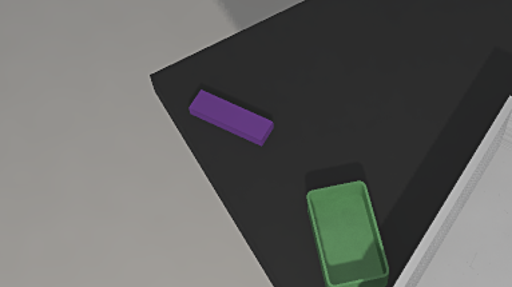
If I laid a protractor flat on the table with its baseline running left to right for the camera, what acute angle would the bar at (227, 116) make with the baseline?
29°
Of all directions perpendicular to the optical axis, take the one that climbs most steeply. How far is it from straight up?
60°
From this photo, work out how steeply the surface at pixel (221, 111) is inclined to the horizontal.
0°
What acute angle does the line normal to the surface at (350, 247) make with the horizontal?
90°
